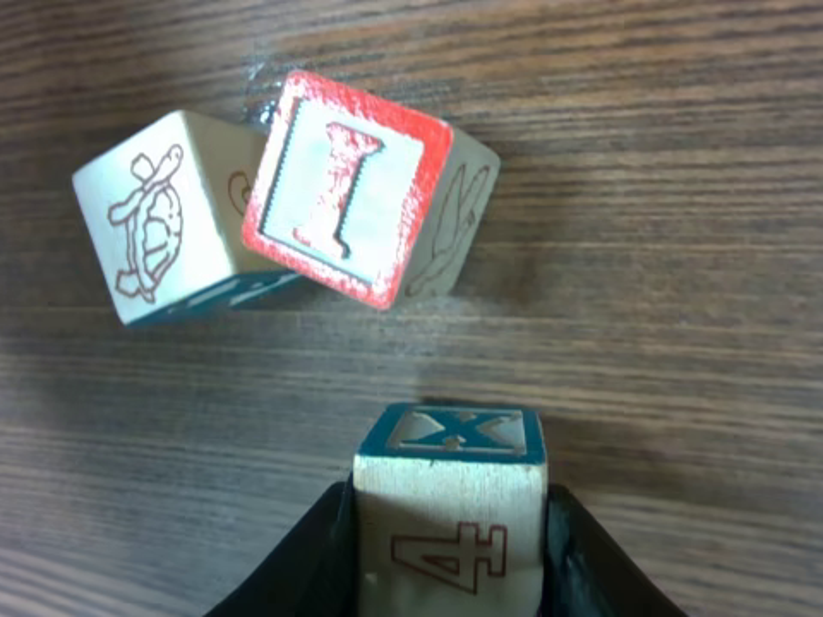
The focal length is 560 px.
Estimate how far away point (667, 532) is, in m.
0.105
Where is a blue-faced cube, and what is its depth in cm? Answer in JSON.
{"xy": [450, 468], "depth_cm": 8.3}
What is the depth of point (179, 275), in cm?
9.7
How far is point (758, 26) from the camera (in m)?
0.092
